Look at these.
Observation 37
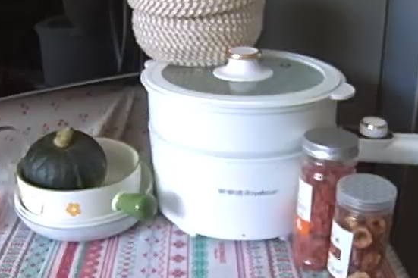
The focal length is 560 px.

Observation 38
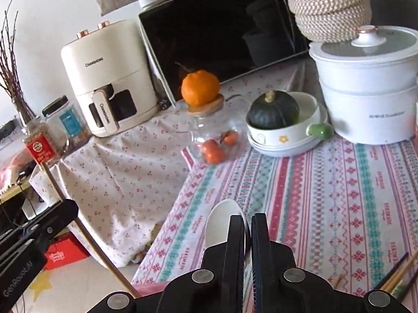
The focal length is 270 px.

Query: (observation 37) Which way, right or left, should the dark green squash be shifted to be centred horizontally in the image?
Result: Right.
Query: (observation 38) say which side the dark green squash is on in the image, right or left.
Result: Right.
